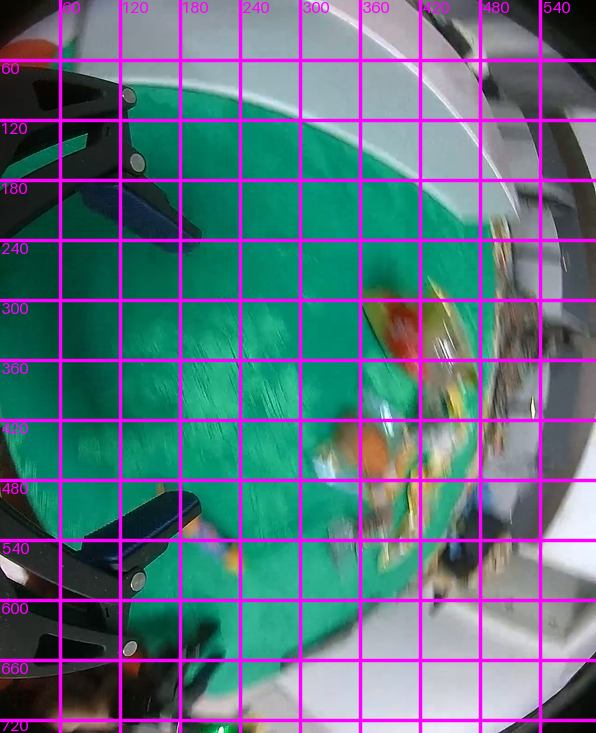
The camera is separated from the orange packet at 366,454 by 22cm.
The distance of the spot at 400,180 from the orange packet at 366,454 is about 27cm.
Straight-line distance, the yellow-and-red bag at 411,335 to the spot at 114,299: 19cm.
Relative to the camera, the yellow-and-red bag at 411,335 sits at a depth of 19cm.
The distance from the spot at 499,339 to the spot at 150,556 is 105cm.
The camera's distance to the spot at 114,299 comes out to 12cm.
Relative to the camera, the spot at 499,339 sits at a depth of 74cm.
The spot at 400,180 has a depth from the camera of 22cm.
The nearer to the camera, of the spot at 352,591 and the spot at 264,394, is the spot at 264,394.
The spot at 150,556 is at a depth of 7cm.
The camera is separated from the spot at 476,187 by 21cm.
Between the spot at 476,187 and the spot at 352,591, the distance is 57cm.
